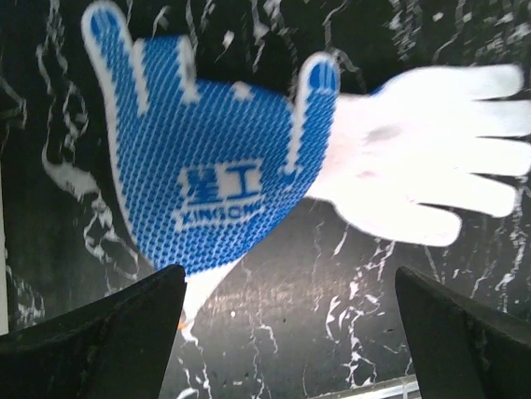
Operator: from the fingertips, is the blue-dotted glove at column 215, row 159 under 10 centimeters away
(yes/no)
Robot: Yes.
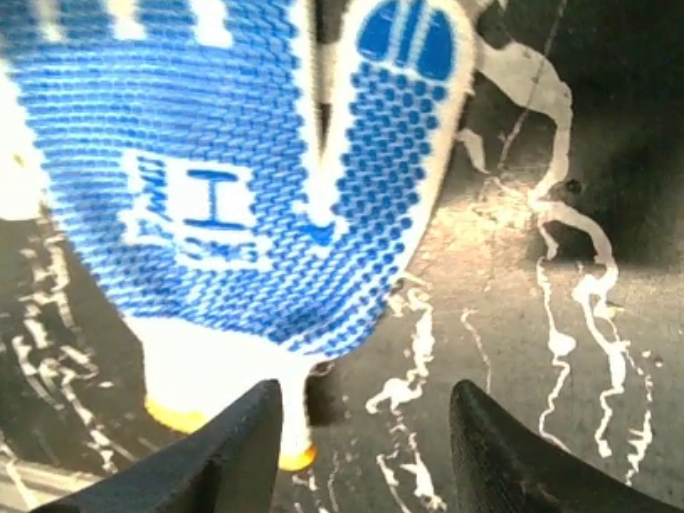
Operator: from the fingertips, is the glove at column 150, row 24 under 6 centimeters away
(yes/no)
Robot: No.
